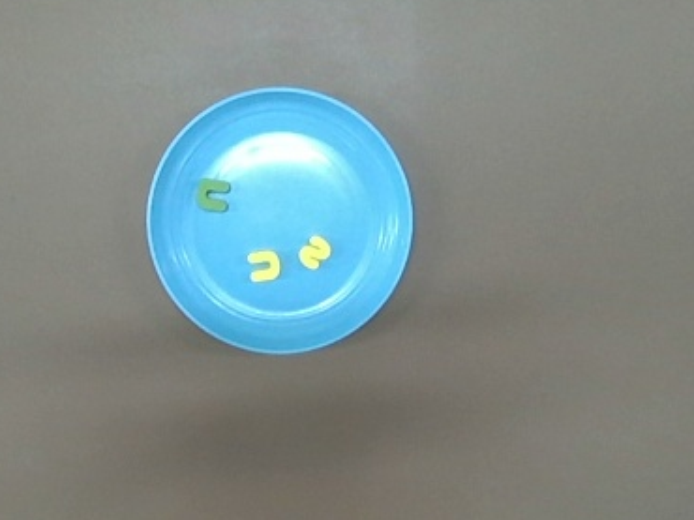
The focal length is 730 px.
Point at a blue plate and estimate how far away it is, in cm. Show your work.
Pixel: (280, 198)
Edges: (149, 220), (411, 220)
Size in the image = 411 - 149 = 262 px
Actual size ≈ 19.4 cm
Depth = focal length * actual size / size in the image = 730 * 19.4 / 262 = 54.1 cm
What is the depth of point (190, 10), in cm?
53.0
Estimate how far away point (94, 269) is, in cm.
56.9
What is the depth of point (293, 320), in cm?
56.2
